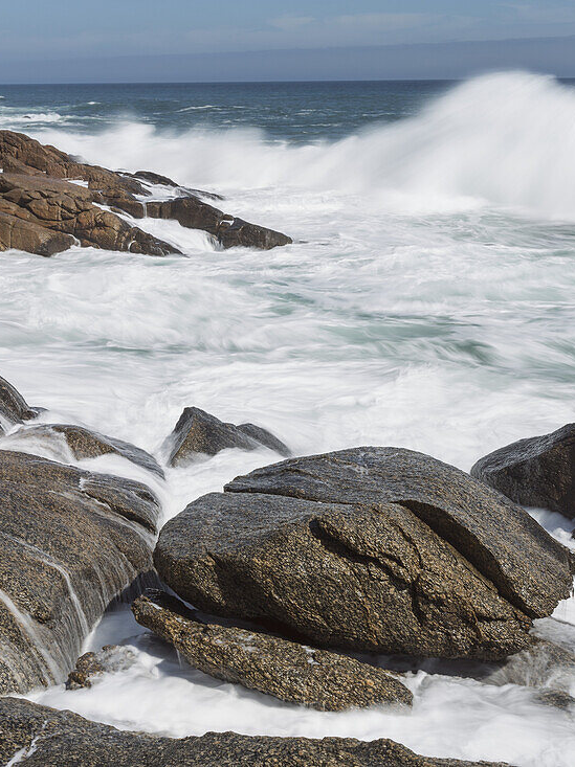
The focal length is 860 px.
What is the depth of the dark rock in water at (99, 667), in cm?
398.6
